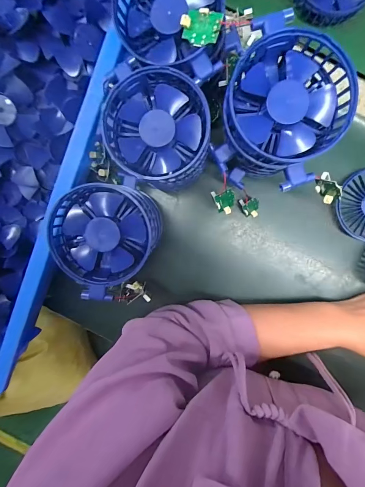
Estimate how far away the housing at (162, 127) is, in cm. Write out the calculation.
Edges: (155, 66), (156, 187)
Real size ≈ 11.2 cm
Size in the image = √((156 - 155)² + (187 - 66)²) = 121 px
Focal length ≈ 270 px
Depth = focal length × real size / size in the image = 270 × 11.2 / 121 = 25.0 cm
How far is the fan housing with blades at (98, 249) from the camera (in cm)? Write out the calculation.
Edges: (104, 183), (104, 300)
Real size ≈ 11.2 cm
Size in the image = 300 - 183 = 117 px
Depth = focal length × real size / size in the image = 270 × 11.2 / 117 = 25.8 cm
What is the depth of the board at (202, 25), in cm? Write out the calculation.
Edges: (180, 24), (222, 24)
Real size ≈ 3.3 cm
Size in the image = 222 - 180 = 42 px
Depth = focal length × real size / size in the image = 270 × 3.3 / 42 = 21.2 cm
